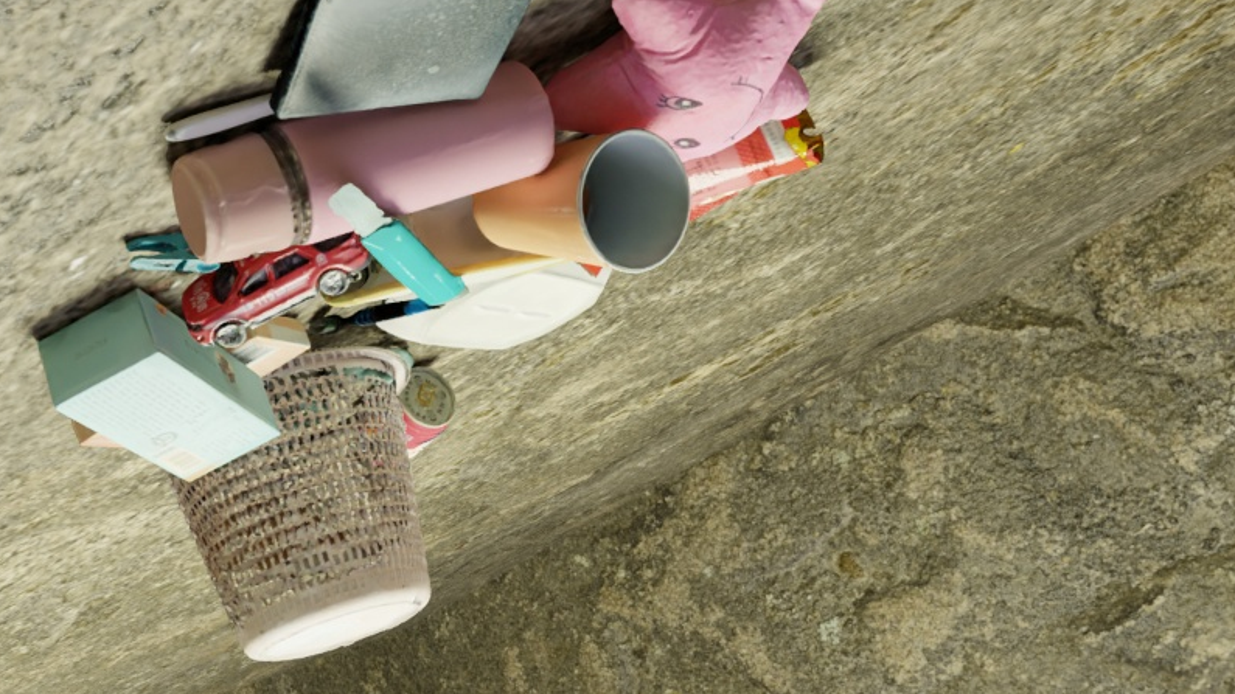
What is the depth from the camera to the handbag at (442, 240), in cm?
95.2
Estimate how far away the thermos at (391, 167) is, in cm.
75.5
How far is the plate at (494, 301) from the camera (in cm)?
116.2
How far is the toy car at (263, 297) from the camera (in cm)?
85.1
